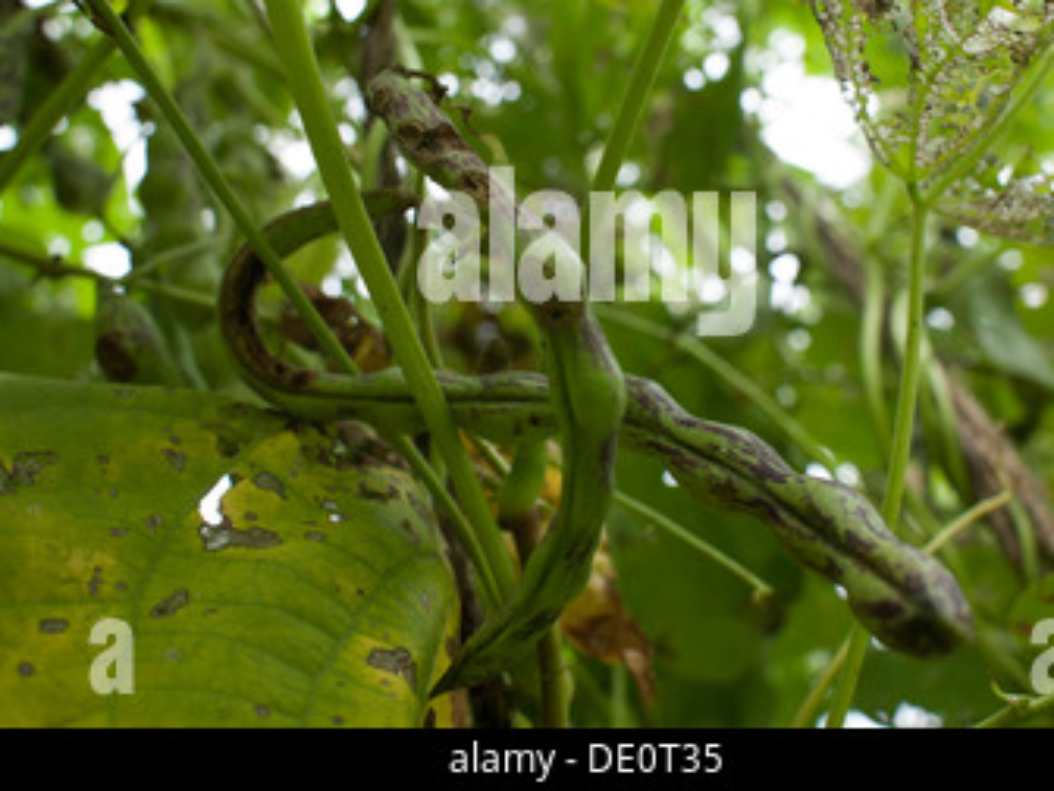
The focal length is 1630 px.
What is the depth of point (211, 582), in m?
0.262
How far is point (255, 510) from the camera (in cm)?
28.2
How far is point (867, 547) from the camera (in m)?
0.239
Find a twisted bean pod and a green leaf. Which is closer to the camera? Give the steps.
Twisted bean pod: pixel (591, 441), depth: about 24.1 cm
Green leaf: pixel (152, 560), depth: about 26.5 cm
Depths: 24.1 < 26.5
Answer: twisted bean pod
